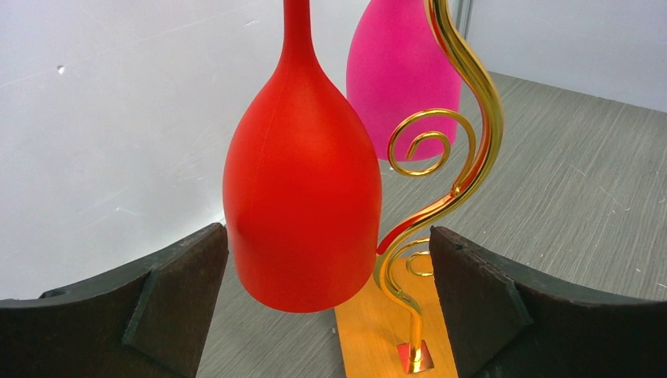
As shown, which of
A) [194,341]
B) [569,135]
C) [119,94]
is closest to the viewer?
[194,341]

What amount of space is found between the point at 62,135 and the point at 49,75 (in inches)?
2.11

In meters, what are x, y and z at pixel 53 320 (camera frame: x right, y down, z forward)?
(-0.047, 0.022, 0.057)

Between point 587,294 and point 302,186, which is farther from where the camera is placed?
point 302,186

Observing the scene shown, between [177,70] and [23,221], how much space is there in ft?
0.67

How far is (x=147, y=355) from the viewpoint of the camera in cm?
8.5

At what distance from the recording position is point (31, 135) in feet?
0.95

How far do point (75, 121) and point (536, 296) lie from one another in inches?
14.89

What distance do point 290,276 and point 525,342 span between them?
0.271 ft

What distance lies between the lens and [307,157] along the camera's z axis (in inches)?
4.48

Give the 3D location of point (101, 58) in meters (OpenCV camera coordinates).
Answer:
(-0.210, -0.120, 0.305)

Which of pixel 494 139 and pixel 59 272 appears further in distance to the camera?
pixel 59 272

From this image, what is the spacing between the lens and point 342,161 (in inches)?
4.66

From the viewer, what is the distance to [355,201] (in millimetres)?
125

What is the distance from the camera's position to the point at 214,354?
328 millimetres

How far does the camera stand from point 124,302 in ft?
0.25

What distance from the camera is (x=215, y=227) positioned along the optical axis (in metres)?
0.14
